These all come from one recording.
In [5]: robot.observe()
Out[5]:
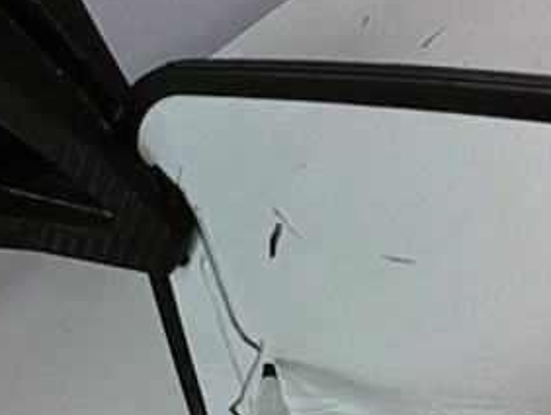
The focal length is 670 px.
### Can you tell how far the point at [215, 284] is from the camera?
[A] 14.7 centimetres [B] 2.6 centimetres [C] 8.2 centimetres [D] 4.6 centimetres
A

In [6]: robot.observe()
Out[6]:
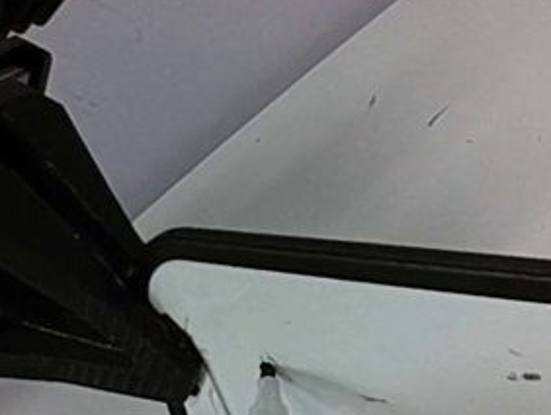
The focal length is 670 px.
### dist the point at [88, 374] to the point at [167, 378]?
2.2 centimetres

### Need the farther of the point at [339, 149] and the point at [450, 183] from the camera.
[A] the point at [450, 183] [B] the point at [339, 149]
B

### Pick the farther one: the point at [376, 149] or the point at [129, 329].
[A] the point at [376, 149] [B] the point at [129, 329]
A

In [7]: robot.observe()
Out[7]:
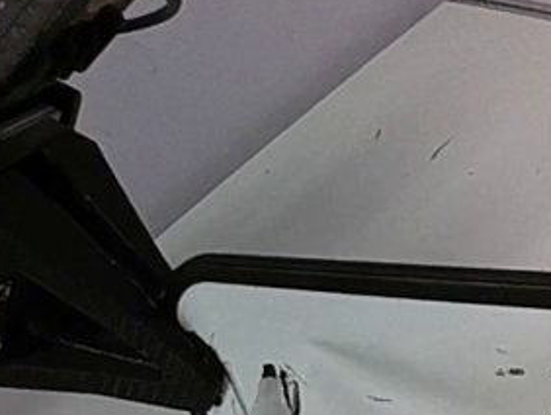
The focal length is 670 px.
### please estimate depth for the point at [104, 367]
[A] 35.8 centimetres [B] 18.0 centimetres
B

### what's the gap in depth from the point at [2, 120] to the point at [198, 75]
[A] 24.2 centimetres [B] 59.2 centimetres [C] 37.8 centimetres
C

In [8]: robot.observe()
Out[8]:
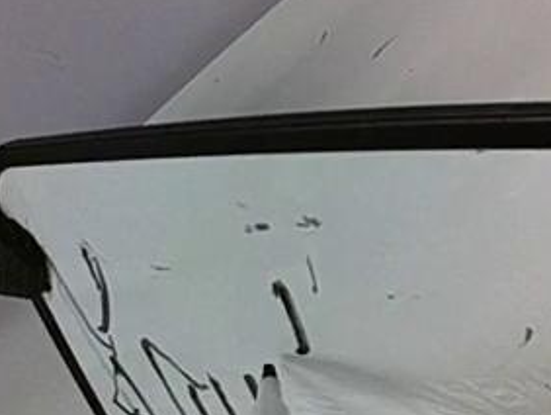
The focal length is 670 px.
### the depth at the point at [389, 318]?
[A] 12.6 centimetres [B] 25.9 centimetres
A

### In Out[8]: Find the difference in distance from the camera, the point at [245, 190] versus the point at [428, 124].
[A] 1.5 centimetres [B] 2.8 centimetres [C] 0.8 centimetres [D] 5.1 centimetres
B

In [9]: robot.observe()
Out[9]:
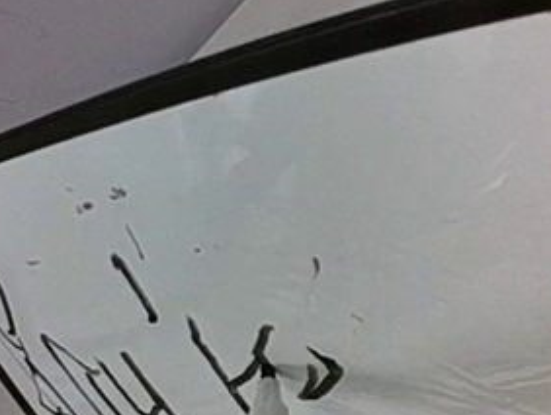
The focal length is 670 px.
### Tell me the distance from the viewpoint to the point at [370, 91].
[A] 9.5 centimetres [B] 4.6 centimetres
A

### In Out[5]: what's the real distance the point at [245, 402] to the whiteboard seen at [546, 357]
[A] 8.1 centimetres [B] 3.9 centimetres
A

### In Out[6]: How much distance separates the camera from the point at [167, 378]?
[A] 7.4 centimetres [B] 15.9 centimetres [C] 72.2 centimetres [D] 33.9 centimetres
B

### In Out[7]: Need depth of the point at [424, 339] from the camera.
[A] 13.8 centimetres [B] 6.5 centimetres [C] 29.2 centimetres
A

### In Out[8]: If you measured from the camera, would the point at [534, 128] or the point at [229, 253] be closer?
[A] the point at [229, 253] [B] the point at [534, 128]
B

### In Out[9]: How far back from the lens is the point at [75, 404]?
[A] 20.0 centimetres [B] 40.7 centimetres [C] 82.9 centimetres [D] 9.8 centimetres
A

